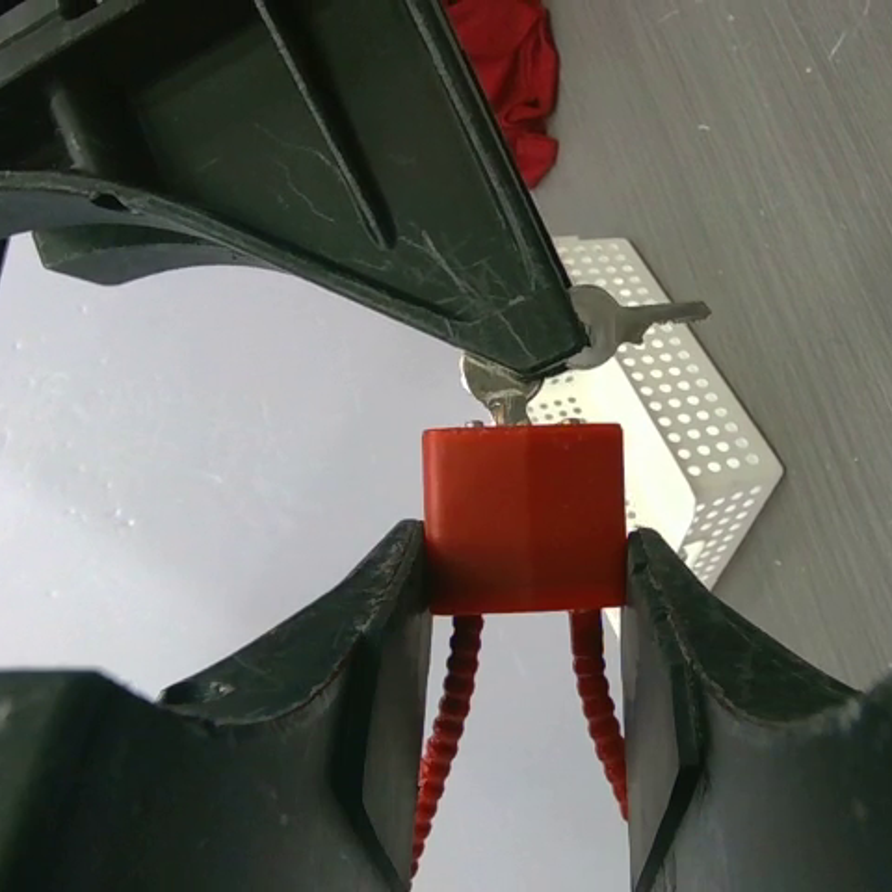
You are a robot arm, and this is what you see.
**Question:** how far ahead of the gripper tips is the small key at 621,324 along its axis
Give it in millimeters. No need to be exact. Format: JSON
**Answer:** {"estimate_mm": 25}

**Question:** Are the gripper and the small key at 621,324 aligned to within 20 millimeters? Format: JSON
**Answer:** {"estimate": false}

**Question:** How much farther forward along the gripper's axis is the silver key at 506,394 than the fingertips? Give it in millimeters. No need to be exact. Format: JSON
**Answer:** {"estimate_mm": 14}

